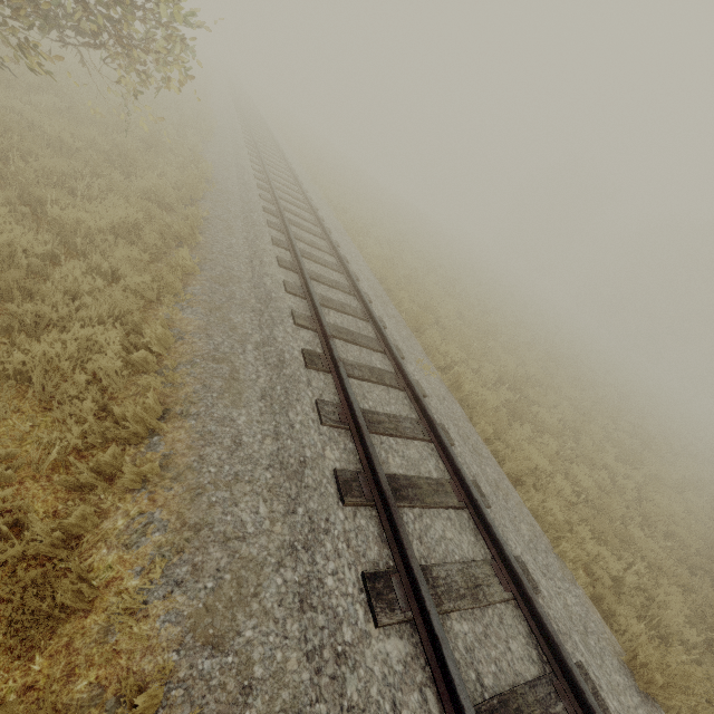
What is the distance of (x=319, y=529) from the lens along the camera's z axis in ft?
11.2

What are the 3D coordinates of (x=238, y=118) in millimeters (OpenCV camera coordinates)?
(-6781, -13594, 20375)

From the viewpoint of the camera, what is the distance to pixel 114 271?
5480 millimetres

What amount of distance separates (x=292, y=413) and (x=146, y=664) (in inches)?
101

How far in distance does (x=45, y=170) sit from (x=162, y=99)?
1183 centimetres

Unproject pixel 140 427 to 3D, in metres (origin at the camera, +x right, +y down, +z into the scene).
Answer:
(-2.17, 0.71, 3.57)

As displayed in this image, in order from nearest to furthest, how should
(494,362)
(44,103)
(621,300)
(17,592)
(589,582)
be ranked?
(17,592)
(589,582)
(44,103)
(494,362)
(621,300)

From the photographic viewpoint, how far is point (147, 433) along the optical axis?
3.67 m

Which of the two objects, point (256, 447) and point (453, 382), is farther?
point (453, 382)

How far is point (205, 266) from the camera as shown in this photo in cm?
636

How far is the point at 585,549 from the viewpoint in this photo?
630cm

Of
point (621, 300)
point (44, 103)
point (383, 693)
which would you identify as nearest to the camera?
point (383, 693)

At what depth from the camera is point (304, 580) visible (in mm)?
3070

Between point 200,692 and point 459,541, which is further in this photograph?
point 459,541

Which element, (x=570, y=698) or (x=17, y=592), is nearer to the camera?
(x=17, y=592)

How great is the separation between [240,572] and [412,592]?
1.57 metres
